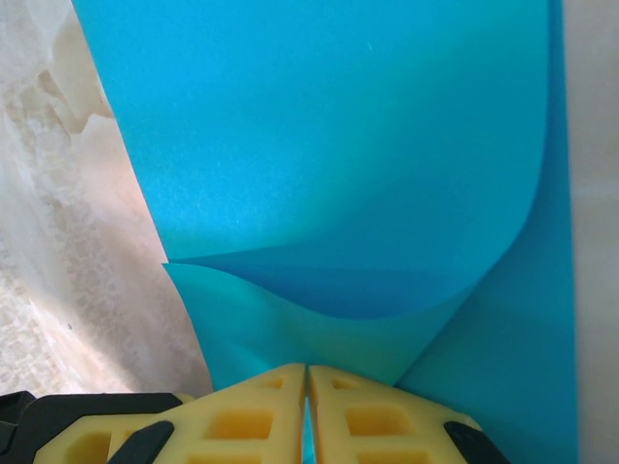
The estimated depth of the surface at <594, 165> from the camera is 1.9 in.
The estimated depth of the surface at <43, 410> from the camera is 4.0 in.
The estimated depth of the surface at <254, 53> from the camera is 2.8 in.
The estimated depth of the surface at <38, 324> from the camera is 8.5 in.
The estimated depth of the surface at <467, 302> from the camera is 2.5 in.
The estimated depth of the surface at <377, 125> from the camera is 2.4 in.
